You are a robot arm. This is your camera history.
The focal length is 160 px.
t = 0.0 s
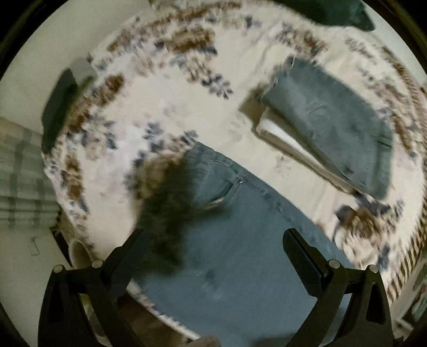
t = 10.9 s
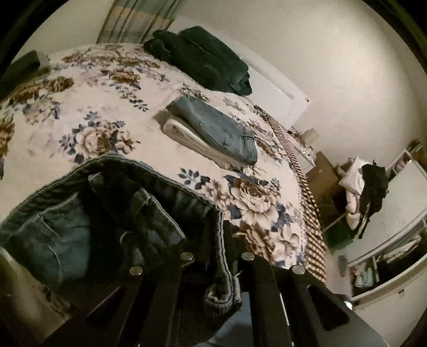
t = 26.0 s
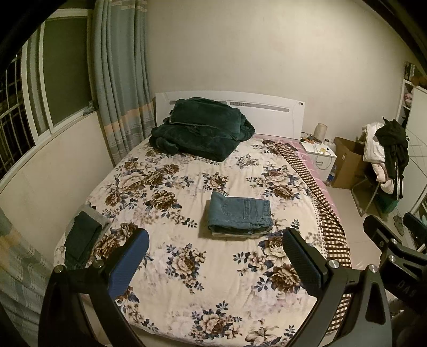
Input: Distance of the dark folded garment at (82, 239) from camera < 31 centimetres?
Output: No
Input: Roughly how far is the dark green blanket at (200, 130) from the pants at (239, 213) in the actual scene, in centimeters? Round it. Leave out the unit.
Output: 86
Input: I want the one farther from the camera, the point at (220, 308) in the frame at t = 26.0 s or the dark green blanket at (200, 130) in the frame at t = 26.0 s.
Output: dark green blanket at (200, 130) in the frame at t = 26.0 s
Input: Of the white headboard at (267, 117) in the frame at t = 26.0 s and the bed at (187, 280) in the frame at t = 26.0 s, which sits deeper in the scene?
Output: white headboard
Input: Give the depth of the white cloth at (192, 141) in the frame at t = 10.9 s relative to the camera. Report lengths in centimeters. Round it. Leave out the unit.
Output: 50
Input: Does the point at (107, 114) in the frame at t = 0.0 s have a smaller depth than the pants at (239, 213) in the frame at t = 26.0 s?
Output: Yes
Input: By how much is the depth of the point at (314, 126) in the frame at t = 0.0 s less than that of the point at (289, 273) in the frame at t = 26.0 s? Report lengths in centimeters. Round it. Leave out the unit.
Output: 40
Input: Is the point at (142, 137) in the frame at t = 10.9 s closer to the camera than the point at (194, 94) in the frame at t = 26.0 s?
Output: Yes
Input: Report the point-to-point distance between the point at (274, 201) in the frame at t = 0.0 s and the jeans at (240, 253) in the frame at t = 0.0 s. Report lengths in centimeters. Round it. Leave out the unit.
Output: 11
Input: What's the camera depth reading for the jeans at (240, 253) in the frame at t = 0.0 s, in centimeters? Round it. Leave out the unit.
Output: 28
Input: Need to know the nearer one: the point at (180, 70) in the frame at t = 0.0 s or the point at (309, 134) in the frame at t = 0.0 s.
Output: point at (309, 134) in the frame at t = 0.0 s
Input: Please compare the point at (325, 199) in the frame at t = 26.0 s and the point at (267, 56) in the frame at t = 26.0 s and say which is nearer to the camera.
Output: point at (325, 199) in the frame at t = 26.0 s
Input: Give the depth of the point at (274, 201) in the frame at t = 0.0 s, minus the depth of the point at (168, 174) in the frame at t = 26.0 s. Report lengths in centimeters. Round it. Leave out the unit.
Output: -89
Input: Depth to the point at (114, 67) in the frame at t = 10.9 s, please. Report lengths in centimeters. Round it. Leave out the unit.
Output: 56
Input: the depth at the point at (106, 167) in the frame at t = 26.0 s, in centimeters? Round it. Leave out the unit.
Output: 139
